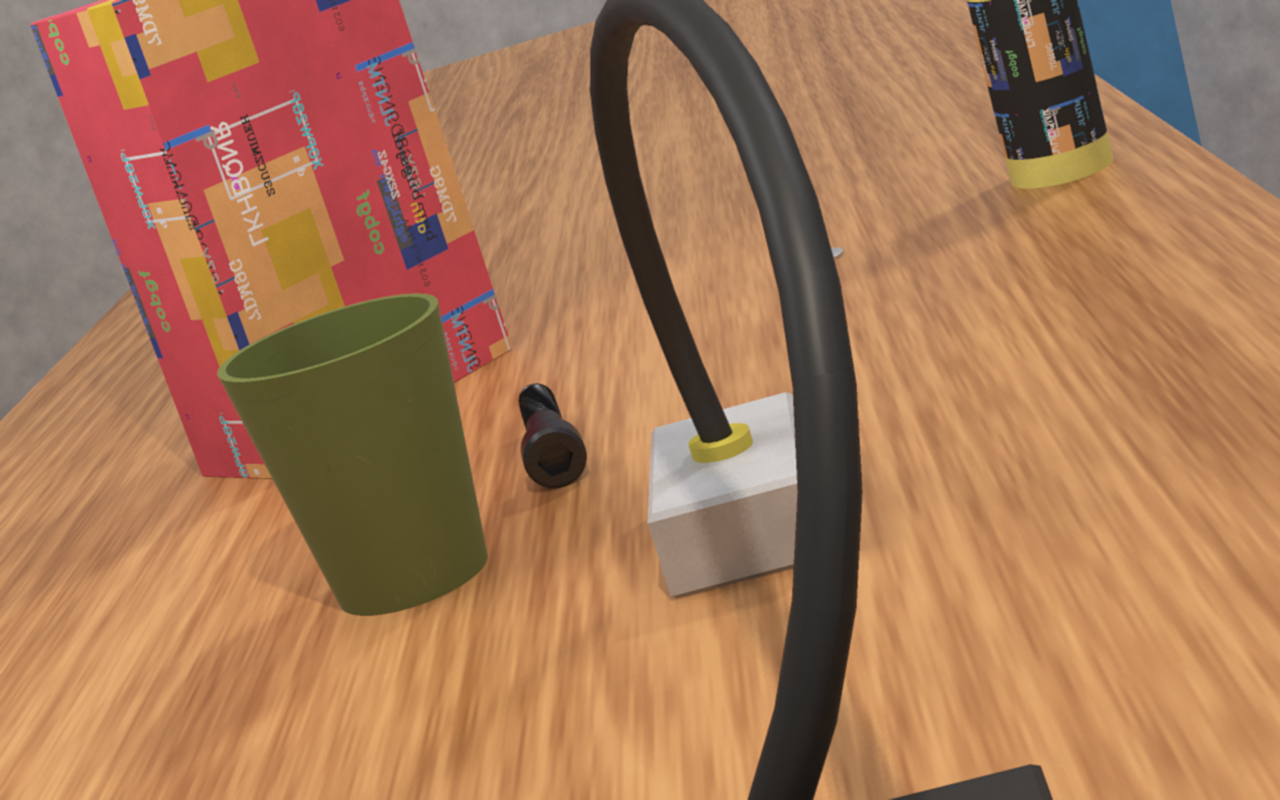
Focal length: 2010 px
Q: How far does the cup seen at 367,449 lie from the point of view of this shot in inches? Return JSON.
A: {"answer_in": 26.7}
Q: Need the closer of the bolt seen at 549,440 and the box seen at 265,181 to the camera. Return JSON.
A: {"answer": "bolt"}
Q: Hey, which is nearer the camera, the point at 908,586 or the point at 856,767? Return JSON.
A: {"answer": "point at 856,767"}
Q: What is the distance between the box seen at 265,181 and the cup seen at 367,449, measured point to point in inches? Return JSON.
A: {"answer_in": 9.9}
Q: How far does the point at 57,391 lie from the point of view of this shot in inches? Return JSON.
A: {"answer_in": 47.9}
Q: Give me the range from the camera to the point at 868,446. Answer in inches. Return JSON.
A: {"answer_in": 28.4}
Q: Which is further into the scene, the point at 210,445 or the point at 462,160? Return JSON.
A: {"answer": "point at 462,160"}
